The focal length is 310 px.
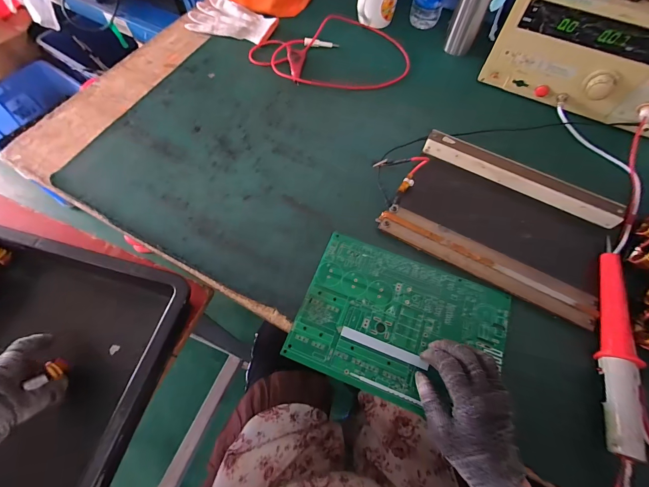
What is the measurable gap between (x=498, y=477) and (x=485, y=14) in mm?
726

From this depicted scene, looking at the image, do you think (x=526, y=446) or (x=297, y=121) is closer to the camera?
(x=526, y=446)

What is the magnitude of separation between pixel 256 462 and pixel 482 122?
675 mm

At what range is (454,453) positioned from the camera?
299 millimetres

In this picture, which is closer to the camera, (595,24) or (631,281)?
(631,281)

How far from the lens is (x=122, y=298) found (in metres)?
0.439

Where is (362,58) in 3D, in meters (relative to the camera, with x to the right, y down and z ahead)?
(0.078, -0.382, 0.642)

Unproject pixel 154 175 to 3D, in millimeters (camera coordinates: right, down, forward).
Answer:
(-266, -107, 490)

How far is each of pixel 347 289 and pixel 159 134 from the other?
41.1 cm

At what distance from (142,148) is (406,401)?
0.541 meters

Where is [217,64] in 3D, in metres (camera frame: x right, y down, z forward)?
(-0.207, -0.345, 0.602)

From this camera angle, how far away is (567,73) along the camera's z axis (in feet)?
1.726

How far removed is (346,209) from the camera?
0.465 metres

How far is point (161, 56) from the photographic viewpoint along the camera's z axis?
0.617 metres

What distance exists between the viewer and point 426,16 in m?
0.677

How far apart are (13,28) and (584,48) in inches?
79.46

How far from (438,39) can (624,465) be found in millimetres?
768

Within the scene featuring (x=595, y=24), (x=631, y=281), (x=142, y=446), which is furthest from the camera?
(x=142, y=446)

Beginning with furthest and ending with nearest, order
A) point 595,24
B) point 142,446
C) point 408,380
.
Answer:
point 142,446 → point 595,24 → point 408,380

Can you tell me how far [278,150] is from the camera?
520 mm

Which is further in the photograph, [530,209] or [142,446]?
[142,446]

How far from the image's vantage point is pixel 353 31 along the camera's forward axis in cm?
64.9

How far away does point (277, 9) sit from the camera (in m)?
0.678
